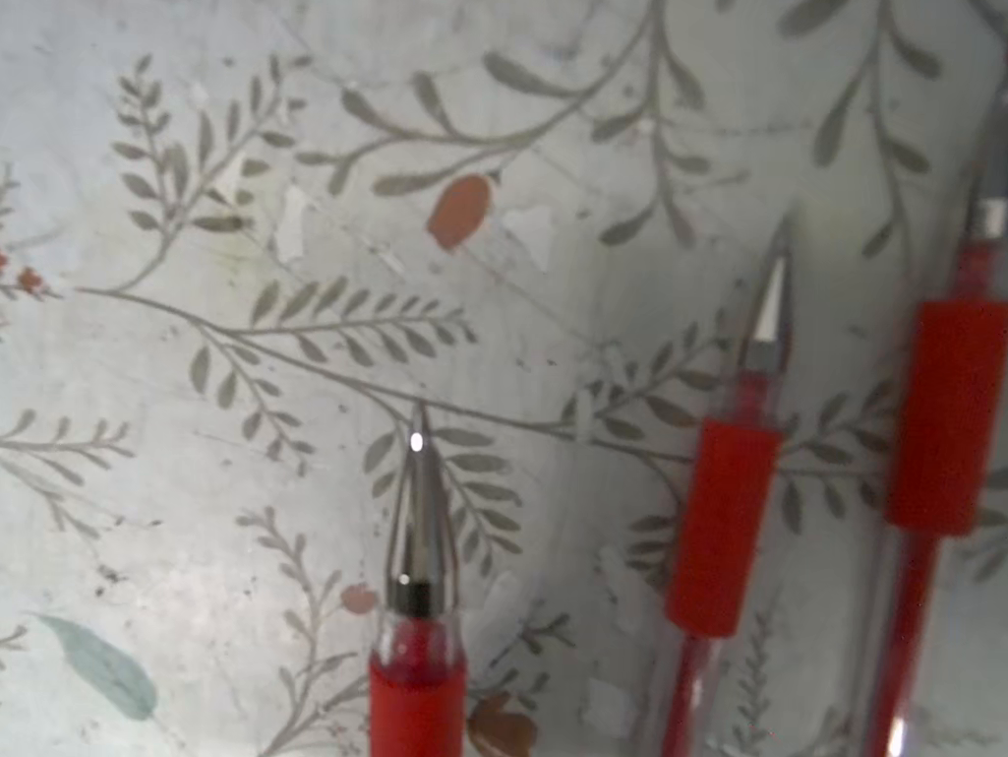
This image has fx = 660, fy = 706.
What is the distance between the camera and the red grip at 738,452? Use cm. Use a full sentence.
Measured from the camera, the red grip at 738,452 is 9.3 cm away.
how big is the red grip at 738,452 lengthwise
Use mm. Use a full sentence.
The true length of the red grip at 738,452, not its pixel size, is 29 mm.
